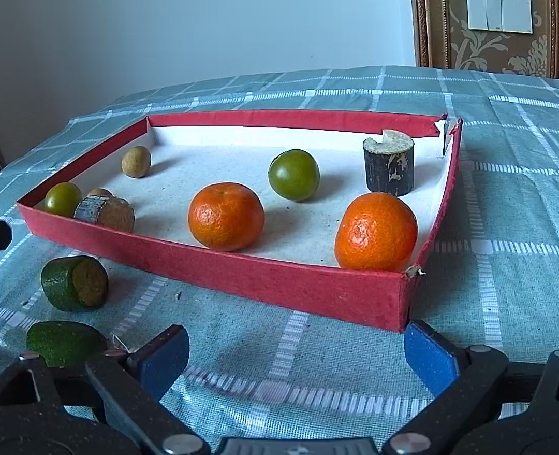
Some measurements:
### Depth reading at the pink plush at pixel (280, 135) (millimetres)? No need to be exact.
This image doesn't seem to have a pink plush in it.

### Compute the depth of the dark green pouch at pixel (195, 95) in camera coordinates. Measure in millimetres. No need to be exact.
I don't see the dark green pouch anywhere in the frame.

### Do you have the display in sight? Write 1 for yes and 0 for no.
0

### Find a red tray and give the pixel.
(301, 285)

